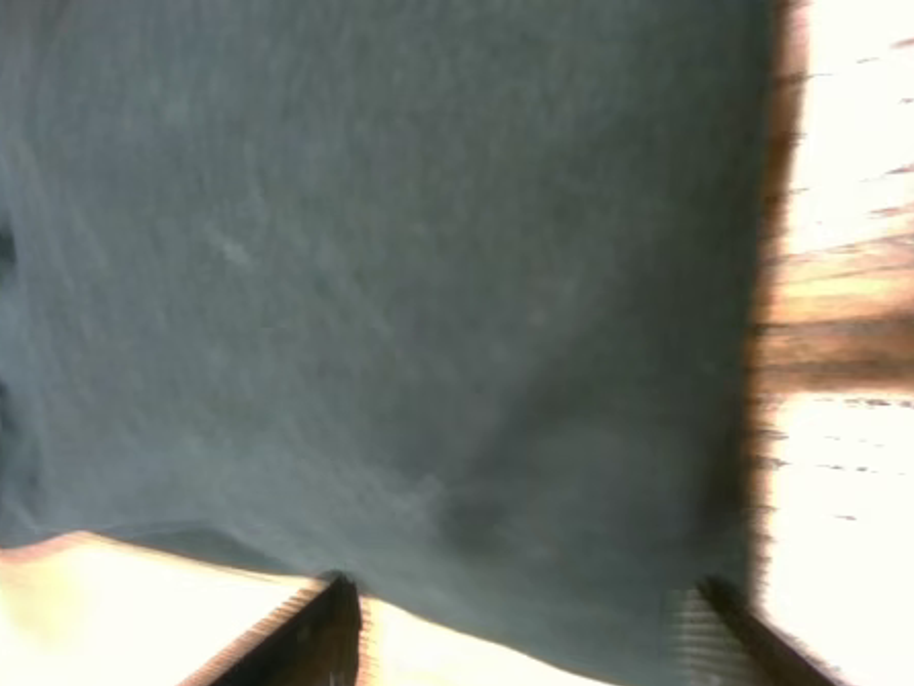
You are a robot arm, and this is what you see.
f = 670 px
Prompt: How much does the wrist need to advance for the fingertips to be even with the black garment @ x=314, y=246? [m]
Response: About 0.070 meters.

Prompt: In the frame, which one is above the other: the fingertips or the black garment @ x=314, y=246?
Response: The black garment @ x=314, y=246.

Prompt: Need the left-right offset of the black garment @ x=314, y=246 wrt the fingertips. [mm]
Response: Left by 45 millimeters.

